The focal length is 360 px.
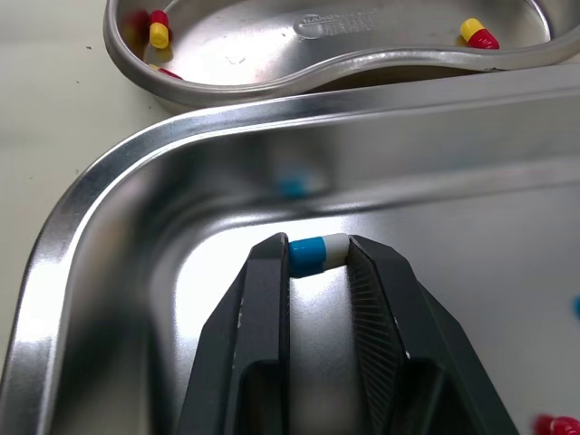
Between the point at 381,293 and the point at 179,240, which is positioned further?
the point at 179,240

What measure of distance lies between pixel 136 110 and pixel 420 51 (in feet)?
0.367

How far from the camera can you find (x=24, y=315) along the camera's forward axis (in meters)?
0.074

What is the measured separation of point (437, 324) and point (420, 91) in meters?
0.066

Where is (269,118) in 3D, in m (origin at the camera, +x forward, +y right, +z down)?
(0.096, -0.006, -0.028)

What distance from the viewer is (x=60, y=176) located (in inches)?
5.19

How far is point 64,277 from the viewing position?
0.077m

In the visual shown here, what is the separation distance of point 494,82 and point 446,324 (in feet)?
0.243

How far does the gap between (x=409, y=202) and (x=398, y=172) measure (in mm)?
10

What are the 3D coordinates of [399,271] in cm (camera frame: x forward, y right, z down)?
(7.4, 2.3, 1.1)

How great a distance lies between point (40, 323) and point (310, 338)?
0.064 metres

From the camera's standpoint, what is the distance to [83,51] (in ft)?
0.539

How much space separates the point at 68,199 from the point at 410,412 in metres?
0.090

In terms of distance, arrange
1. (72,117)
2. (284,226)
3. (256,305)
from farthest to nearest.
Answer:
(72,117) → (284,226) → (256,305)

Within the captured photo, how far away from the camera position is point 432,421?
0.202ft

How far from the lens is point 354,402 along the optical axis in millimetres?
91

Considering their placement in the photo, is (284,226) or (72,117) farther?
(72,117)

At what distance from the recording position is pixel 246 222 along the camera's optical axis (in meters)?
0.112

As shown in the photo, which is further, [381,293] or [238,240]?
[238,240]

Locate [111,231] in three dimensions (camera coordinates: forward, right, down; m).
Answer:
(0.089, -0.046, 0.003)

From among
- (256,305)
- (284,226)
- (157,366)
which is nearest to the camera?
(256,305)

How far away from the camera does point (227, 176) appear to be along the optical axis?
104 mm

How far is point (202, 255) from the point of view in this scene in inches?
4.22
